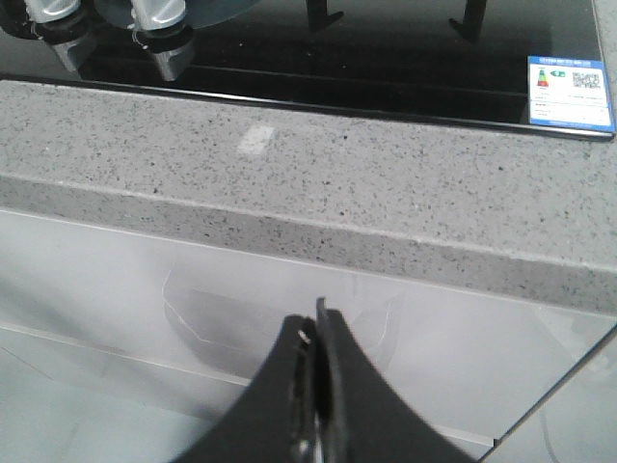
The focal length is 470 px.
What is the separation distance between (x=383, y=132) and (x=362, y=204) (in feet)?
0.194

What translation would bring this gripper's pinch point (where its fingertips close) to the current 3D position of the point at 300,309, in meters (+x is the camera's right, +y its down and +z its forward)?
(-0.007, 0.030, 0.213)

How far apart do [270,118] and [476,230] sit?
5.86 inches

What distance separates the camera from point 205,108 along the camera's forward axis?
0.325m

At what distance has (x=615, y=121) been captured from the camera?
0.278 meters

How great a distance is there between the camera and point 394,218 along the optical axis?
256mm

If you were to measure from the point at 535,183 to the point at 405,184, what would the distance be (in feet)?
0.229

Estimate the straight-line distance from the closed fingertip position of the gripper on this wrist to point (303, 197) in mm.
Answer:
160

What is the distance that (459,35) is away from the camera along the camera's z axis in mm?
339

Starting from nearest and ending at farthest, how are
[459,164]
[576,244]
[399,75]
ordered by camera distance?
[576,244]
[459,164]
[399,75]

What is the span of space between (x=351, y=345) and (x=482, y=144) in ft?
0.732

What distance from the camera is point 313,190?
0.273 metres

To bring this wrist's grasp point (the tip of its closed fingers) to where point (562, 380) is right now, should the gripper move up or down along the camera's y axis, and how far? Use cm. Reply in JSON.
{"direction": "down", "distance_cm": 7.6}

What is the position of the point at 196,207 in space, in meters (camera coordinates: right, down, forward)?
(-0.063, -0.007, 0.274)

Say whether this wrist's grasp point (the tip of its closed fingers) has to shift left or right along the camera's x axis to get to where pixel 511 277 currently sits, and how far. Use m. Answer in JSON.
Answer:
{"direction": "right", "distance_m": 0.104}

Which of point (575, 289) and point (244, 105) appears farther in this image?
point (244, 105)

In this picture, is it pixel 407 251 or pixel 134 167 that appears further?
pixel 134 167

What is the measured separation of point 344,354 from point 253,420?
25mm

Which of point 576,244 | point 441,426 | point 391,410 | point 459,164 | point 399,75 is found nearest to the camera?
point 391,410

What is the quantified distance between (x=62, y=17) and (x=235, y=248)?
249mm

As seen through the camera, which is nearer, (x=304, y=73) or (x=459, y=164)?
(x=459, y=164)

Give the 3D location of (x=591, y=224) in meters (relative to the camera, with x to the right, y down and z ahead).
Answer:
(0.146, 0.002, 0.244)

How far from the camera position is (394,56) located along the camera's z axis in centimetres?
33.1

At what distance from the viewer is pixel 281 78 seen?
1.078 feet

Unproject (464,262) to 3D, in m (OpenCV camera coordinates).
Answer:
(0.083, 0.022, 0.249)

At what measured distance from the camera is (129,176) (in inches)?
11.46

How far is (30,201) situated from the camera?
0.311 meters
